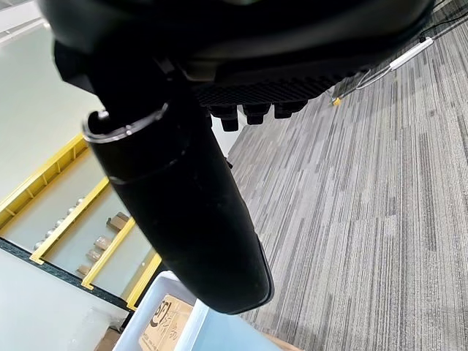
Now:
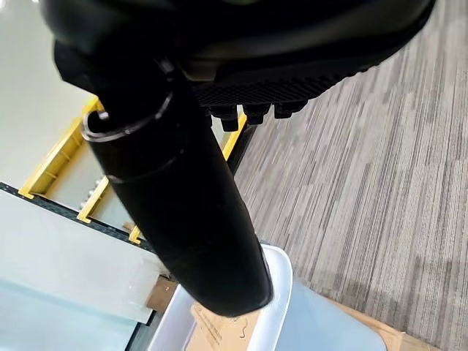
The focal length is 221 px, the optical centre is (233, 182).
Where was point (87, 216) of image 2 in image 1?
[40, 258]
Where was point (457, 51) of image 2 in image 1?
[361, 140]
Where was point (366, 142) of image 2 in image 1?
[303, 201]
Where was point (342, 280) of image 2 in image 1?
[278, 319]
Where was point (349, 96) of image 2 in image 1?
[294, 162]
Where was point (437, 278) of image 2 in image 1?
[342, 313]
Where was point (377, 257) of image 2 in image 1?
[304, 297]
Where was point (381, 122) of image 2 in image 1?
[313, 186]
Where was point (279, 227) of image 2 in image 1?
hidden
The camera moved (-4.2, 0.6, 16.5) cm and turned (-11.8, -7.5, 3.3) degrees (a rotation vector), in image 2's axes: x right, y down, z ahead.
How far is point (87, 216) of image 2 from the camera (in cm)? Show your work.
Match in image 1: (40, 258)
Lens distortion: small
Without the rotation = (40, 258) rotated by (11.8, 7.5, -3.3) degrees = (96, 214)
Parallax in x = 96 - 87 = 9 px, too small to triangulate
Estimated depth: about 154.6 cm
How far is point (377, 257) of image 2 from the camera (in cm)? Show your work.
Match in image 1: (304, 297)
Lens distortion: small
Without the rotation = (304, 297) rotated by (11.8, 7.5, -3.3) degrees = (336, 244)
Parallax in x = 336 - 377 = -41 px
Pixels from centre = 336 - 233 = 103 px
Depth = (focal length * move right - pixels from centre * move ahead) / parallax = (221 * (-4.2) - 103 * 16.5) / (-41) = (-928.2 - 1699.5) / (-41) = -2627.7 / (-41) = 64.1 cm
